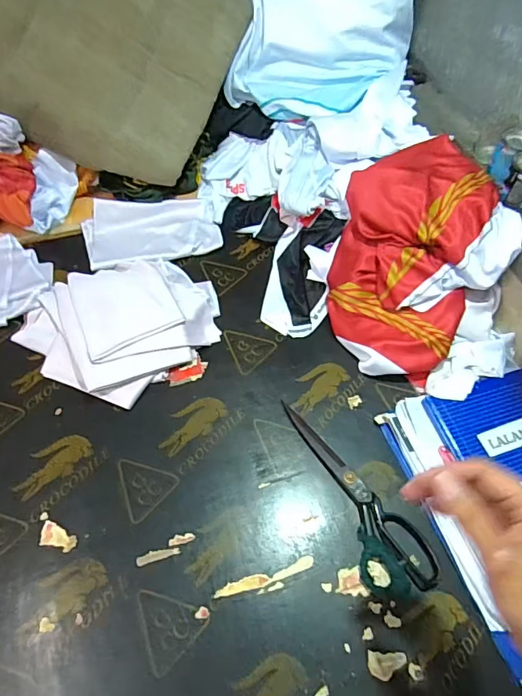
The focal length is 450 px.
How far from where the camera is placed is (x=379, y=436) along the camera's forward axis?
2.094 ft

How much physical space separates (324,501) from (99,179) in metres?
0.71

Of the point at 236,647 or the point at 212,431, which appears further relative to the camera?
the point at 212,431

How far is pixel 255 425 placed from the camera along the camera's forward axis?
25.63 inches

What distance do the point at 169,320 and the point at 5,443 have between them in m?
0.29

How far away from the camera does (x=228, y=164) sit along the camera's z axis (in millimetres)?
890

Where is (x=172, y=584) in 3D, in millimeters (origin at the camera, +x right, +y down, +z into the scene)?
(-108, 287, 541)

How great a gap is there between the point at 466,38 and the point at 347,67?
195 millimetres

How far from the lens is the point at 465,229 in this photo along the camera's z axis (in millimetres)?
636

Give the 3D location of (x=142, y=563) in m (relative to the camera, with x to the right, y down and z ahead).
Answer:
(-0.147, 0.267, 0.552)

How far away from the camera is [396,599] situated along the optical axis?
20.86 inches

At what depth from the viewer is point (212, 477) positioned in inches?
24.04

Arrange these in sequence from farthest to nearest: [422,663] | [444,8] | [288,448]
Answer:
[444,8], [288,448], [422,663]

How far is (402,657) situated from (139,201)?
831 mm

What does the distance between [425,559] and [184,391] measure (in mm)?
399

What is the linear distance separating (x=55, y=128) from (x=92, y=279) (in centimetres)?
26.9

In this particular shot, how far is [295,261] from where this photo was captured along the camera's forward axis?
2.641ft

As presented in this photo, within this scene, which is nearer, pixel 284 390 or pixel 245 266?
pixel 284 390

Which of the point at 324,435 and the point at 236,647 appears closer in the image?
the point at 236,647

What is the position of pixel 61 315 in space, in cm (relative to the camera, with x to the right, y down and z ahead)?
(-31.4, -5.1, 70.1)

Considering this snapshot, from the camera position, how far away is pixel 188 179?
87.1cm

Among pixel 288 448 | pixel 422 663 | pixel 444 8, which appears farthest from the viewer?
pixel 444 8

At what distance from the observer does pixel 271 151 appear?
860 mm
